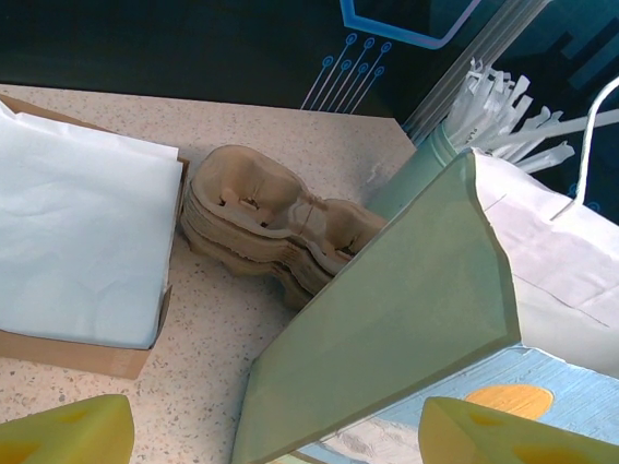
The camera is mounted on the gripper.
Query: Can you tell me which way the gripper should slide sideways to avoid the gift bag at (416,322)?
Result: Left.
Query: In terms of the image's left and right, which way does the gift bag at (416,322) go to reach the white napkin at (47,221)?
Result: Left.
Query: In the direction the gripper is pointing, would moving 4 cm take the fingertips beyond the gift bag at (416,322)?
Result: No.
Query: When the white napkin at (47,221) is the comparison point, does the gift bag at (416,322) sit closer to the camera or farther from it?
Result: Closer.
